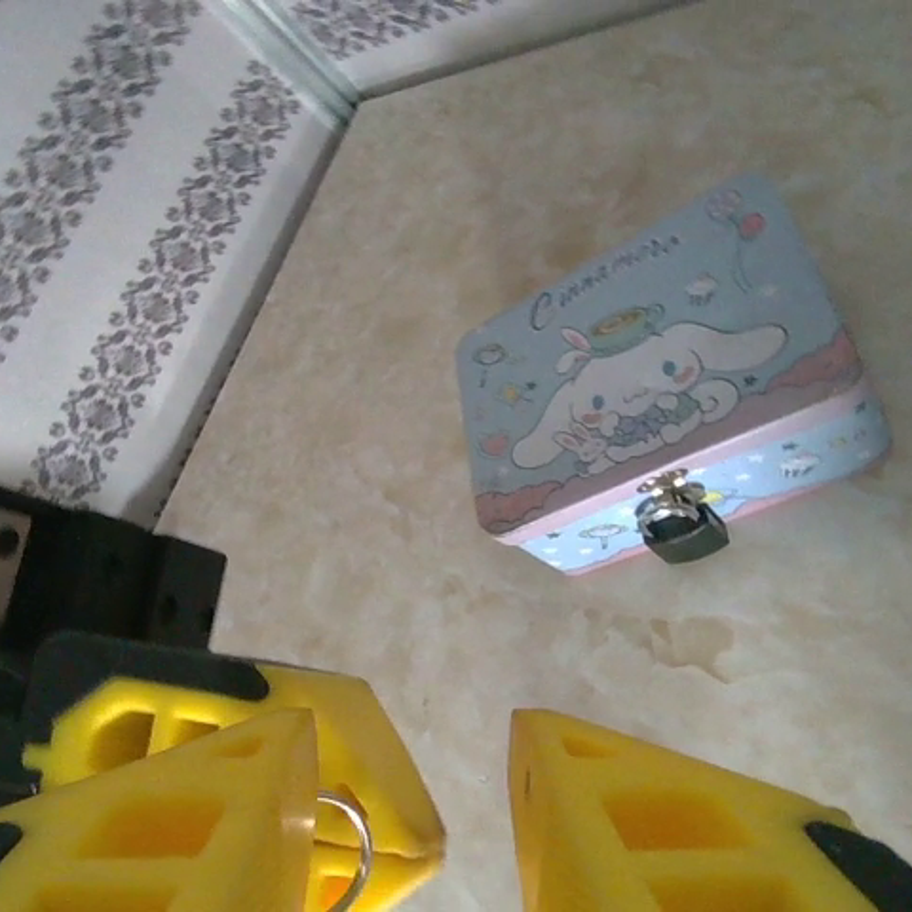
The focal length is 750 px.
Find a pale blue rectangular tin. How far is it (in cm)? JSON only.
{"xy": [639, 380], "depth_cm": 33.3}
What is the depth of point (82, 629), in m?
0.15
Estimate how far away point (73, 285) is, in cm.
68.8
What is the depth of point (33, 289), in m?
0.67
